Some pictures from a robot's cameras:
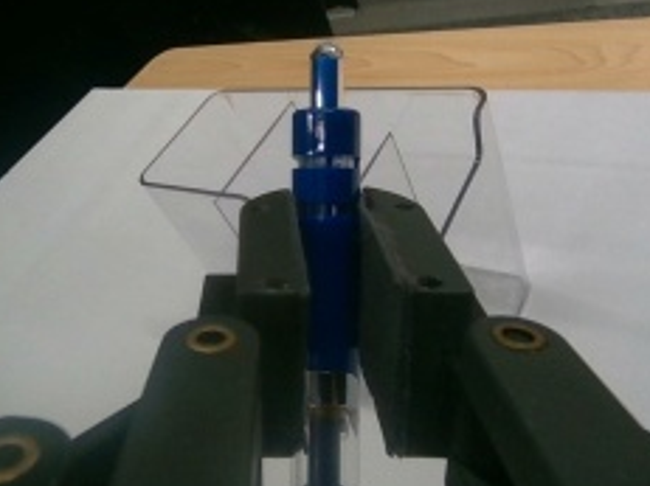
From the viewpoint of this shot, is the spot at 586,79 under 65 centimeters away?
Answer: yep
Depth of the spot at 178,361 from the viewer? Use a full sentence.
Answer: Seen from the camera, the spot at 178,361 lies at a depth of 6.6 centimeters.
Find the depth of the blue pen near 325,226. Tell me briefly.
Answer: The blue pen near 325,226 sits 9.9 centimeters from the camera.
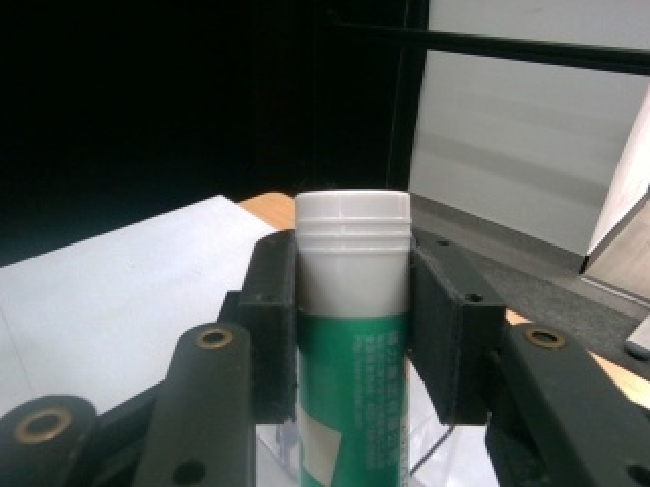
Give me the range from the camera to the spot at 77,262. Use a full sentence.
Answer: The picture puts the spot at 77,262 at a depth of 48.6 centimeters.
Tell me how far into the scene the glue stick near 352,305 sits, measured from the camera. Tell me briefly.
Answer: The glue stick near 352,305 sits 9.0 centimeters from the camera.
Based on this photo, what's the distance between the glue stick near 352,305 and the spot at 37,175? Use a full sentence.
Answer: distance from the glue stick near 352,305 to the spot at 37,175 is roughly 116.0 centimeters
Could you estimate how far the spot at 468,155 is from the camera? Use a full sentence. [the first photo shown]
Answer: The picture puts the spot at 468,155 at a depth of 22.5 centimeters.
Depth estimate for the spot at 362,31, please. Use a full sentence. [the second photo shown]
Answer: The spot at 362,31 lies at roughly 123.1 centimeters from the camera.
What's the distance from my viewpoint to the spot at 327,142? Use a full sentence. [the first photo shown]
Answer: The camera is separated from the spot at 327,142 by 10.2 centimeters.
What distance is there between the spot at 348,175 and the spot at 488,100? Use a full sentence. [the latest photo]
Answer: The real-world distance between the spot at 348,175 and the spot at 488,100 is approximately 59.2 centimeters.
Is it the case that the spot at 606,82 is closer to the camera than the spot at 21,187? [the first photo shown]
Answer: yep
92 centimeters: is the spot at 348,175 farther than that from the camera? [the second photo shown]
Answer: yep
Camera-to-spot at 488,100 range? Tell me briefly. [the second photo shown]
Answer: The camera depth at the spot at 488,100 is 160.4 centimeters.
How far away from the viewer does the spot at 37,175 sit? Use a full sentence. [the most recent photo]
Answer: The spot at 37,175 appears at a camera distance of 101.2 centimeters.
